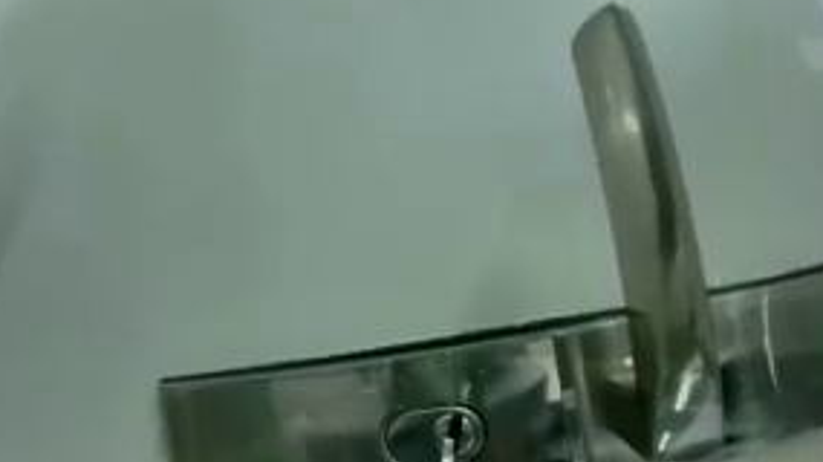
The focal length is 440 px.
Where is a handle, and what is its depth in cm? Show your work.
Pixel: (633, 209)
Endpoints: (613, 237), (695, 225)
Size in the image = √((695 - 613)² + (237 - 225)²) = 83 px
Actual size ≈ 2.3 cm
Distance from the camera = focal length × actual size / size in the image = 440 × 2.3 / 83 = 12.2 cm
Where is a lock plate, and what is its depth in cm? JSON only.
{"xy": [275, 423], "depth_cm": 17.1}
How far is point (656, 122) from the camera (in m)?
0.11
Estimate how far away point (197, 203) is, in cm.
19.7
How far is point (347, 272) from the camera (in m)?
0.18
